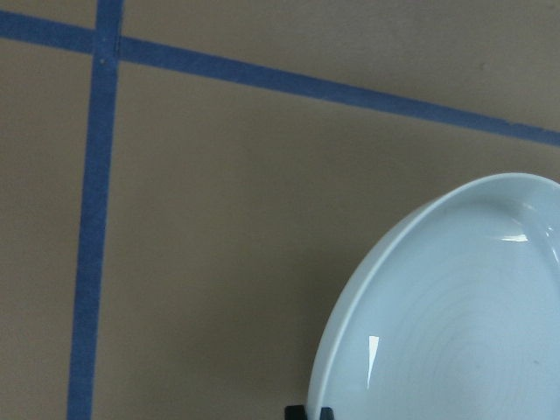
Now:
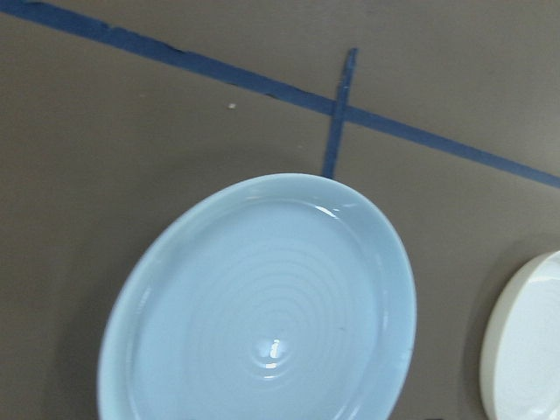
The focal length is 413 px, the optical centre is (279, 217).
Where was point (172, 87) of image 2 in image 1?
out of view
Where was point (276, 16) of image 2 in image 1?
out of view
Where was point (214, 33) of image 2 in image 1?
out of view
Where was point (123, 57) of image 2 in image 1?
out of view
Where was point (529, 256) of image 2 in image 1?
out of view
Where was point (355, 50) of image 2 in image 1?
out of view
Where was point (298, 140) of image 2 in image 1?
out of view
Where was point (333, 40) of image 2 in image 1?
out of view
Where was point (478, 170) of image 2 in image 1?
out of view
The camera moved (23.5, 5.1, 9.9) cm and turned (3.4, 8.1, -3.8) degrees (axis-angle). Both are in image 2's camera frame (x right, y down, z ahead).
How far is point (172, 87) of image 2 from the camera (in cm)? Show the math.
Same point in image 1: out of view, so can't triangulate
Depth ≈ 20.6 cm
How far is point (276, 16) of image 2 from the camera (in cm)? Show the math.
Same point in image 1: out of view, so can't triangulate
Depth ≈ 23.1 cm
